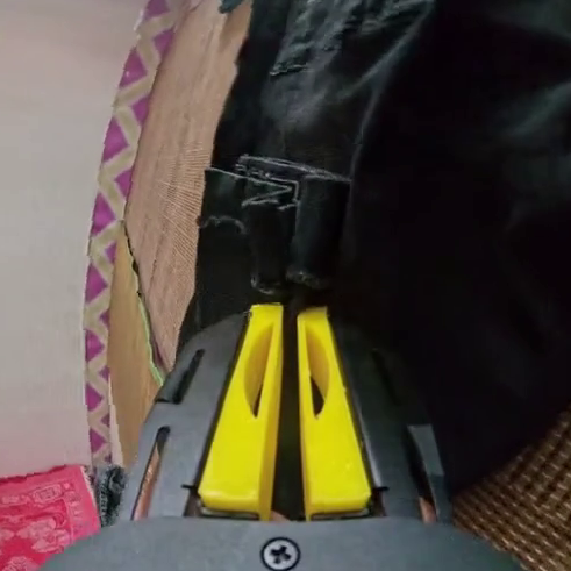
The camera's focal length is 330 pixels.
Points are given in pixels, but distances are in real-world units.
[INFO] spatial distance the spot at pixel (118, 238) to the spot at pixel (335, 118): 2.13 m.
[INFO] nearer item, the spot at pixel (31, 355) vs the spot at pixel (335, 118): The spot at pixel (335, 118).
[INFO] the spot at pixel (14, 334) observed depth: 1.84 m.
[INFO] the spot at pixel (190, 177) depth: 0.62 m.
